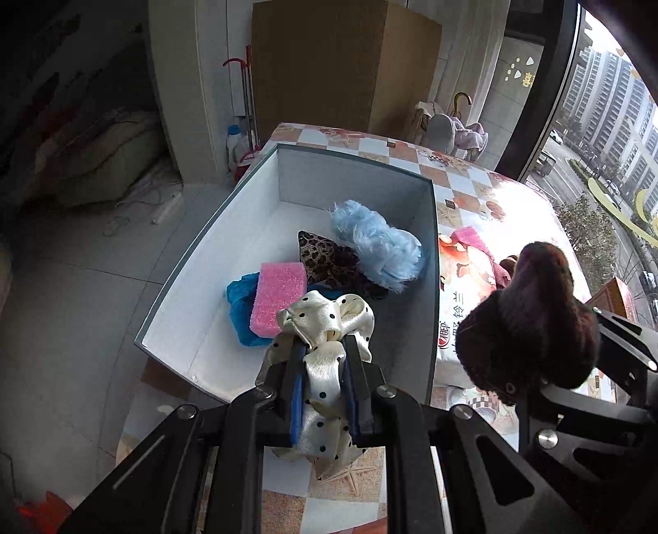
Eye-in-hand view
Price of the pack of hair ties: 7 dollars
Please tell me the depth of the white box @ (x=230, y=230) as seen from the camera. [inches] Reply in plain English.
The camera is 9.7 inches from the white box @ (x=230, y=230).
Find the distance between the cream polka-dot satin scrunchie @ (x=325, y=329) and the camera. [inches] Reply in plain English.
Somewhere near 4.4 inches.
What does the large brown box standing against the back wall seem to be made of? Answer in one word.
Cardboard
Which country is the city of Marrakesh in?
Marrakesh is in Morocco.
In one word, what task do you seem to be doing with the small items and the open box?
Sorting
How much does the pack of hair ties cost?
7 dollars
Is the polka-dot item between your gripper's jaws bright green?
No, it's cream with dark dots.
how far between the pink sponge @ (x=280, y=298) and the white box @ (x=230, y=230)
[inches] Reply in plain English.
I get 3.6 inches.
